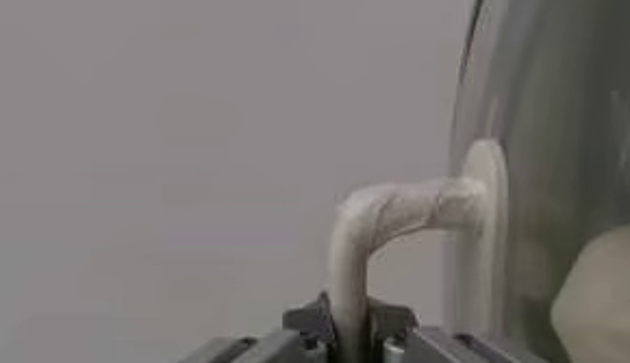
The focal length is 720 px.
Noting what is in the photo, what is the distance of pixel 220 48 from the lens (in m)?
0.456

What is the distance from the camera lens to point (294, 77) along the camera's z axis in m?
0.464

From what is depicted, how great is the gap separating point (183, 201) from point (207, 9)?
12.4 cm

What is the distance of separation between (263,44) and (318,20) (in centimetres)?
3.9

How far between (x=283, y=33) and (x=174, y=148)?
10.2 centimetres

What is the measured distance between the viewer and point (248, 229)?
47.3cm

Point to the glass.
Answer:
[561, 74]

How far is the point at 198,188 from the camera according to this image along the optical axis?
46.6 centimetres

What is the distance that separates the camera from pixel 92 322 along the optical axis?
1.545 feet

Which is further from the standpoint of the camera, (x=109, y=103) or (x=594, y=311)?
(x=109, y=103)

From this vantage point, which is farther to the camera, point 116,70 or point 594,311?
point 116,70

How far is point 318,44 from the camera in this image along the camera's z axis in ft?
1.518

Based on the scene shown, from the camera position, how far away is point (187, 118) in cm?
46.0

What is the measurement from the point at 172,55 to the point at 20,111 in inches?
4.04

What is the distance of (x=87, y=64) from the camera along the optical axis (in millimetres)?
449

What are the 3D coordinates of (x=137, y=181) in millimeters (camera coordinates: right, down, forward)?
(-115, 0, 461)

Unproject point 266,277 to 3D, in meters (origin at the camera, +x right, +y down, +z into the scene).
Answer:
(-0.033, 0.063, 0.479)
